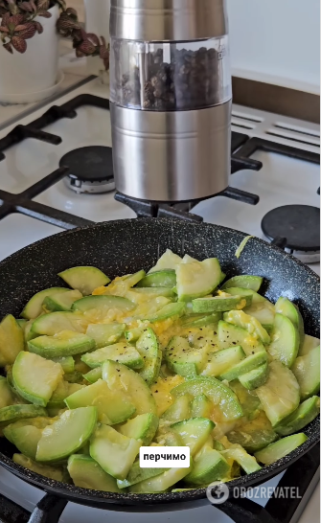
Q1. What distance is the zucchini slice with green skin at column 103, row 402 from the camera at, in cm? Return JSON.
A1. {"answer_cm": 65.1}

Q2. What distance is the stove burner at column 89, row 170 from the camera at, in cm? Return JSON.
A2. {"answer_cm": 91.4}

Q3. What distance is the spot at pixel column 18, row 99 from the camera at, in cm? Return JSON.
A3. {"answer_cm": 103.3}

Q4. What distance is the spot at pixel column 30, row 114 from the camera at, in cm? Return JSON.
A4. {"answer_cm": 102.8}

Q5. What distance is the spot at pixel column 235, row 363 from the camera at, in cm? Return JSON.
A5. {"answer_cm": 68.8}

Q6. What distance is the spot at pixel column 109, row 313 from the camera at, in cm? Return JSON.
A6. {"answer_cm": 74.5}

